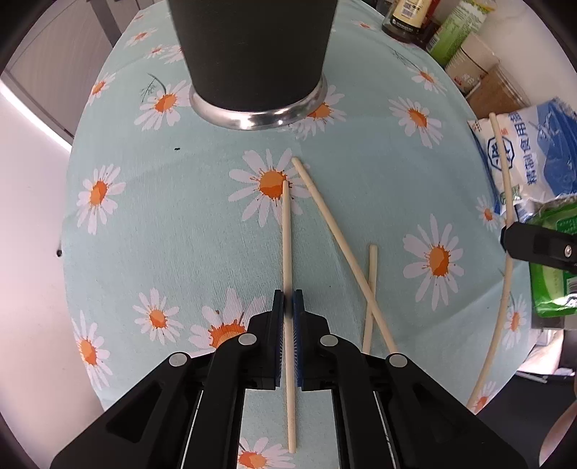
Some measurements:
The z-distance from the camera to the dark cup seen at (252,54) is 0.089 m.
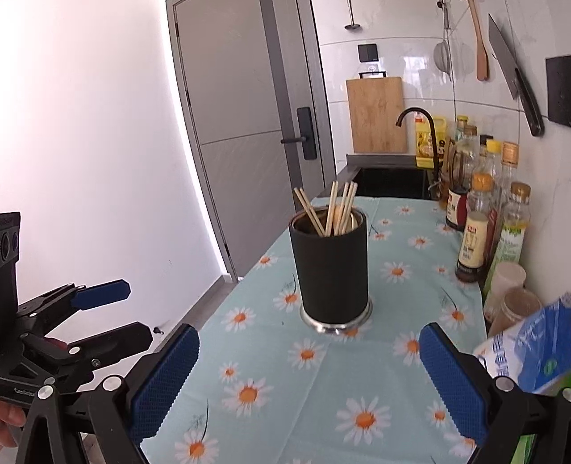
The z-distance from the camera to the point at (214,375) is 0.354 m.
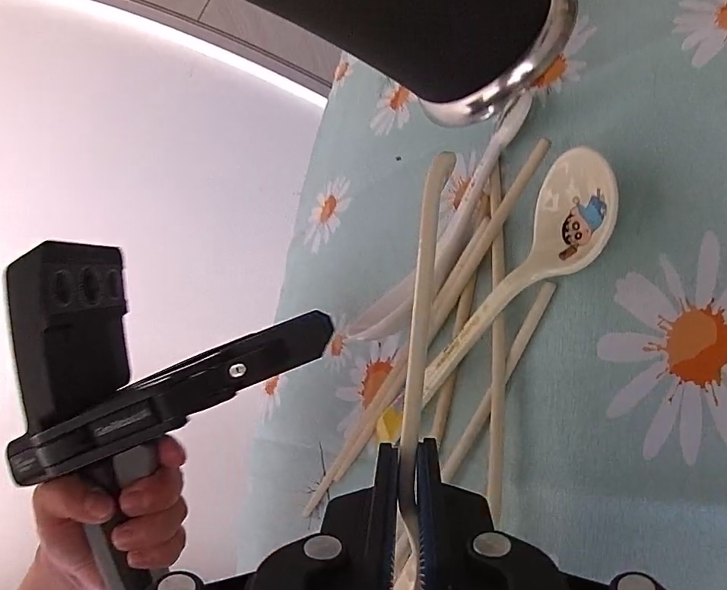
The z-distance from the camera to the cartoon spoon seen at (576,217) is 0.154 m.
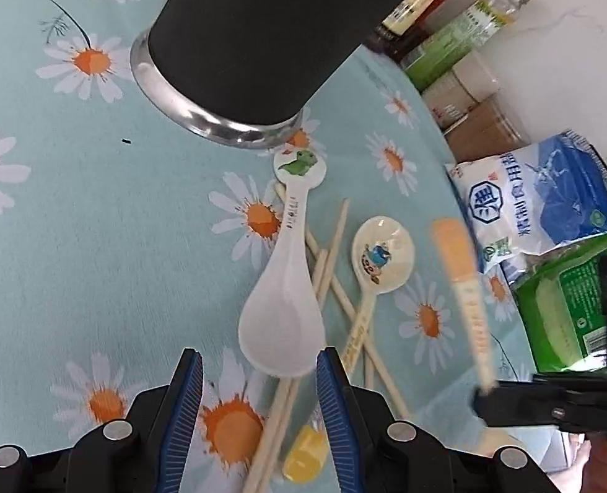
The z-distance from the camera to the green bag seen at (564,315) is 0.317 m.
